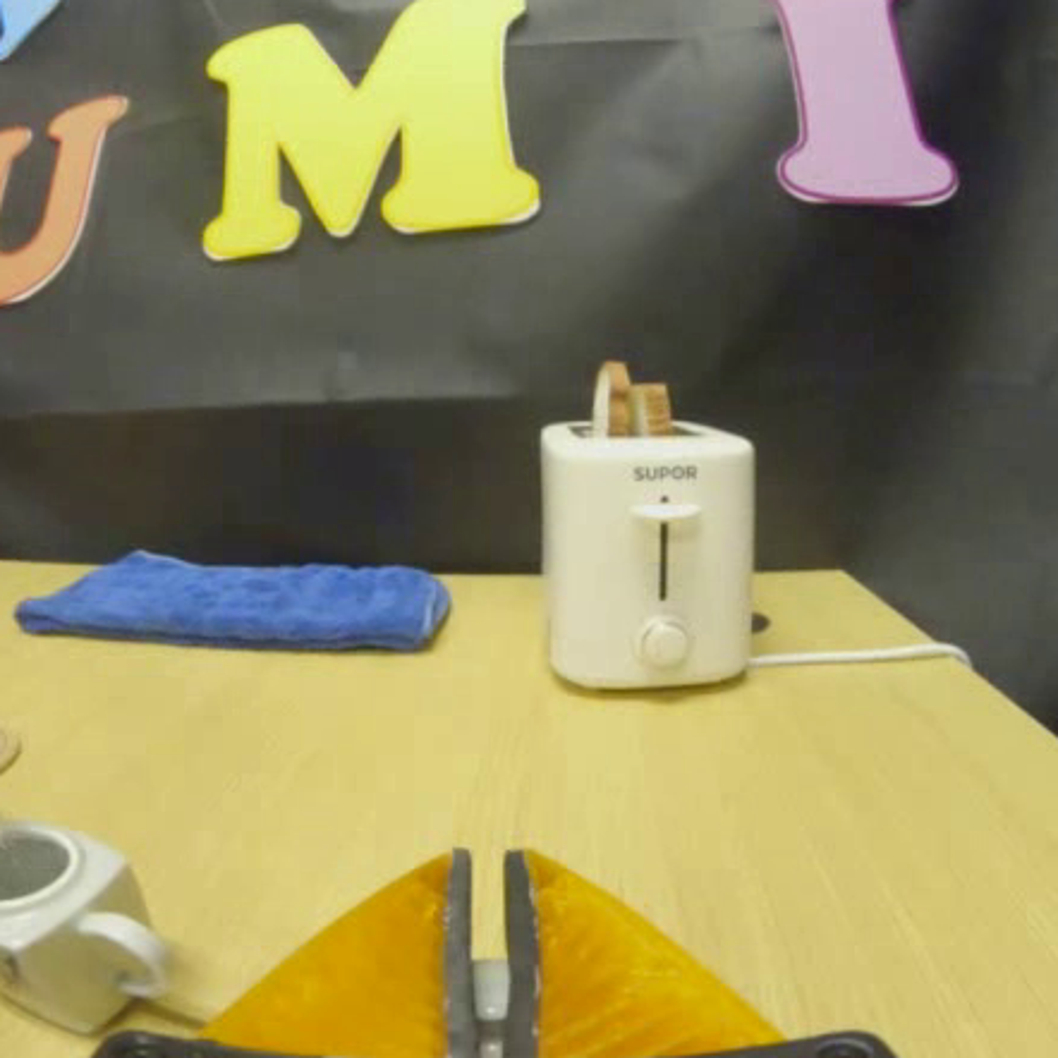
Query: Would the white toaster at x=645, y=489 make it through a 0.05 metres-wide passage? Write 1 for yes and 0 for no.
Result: 0
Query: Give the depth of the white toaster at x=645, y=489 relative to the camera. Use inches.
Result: 16.4 inches
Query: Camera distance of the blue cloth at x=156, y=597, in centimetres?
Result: 59.1 centimetres
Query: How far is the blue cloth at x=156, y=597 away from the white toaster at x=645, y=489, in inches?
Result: 16.4 inches
